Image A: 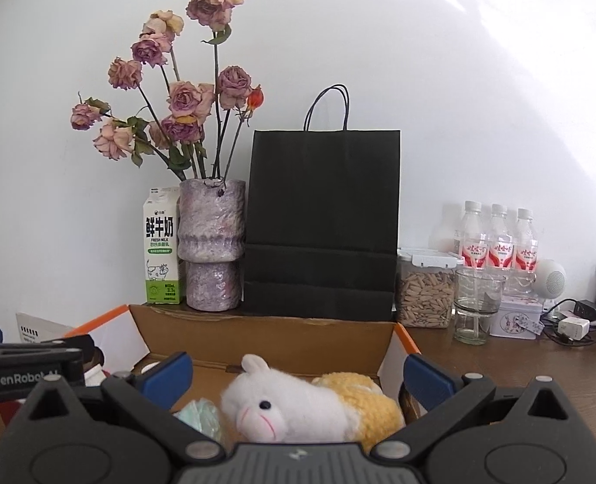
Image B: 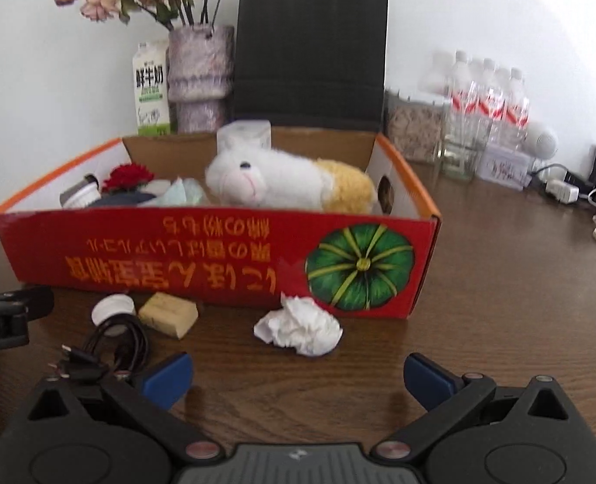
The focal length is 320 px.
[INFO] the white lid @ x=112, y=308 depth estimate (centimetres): 18.0
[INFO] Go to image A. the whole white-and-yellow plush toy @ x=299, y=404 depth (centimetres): 17.3
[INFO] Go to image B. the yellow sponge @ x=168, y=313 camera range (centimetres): 17.6
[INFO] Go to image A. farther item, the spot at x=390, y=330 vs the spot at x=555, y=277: spot at x=555, y=277
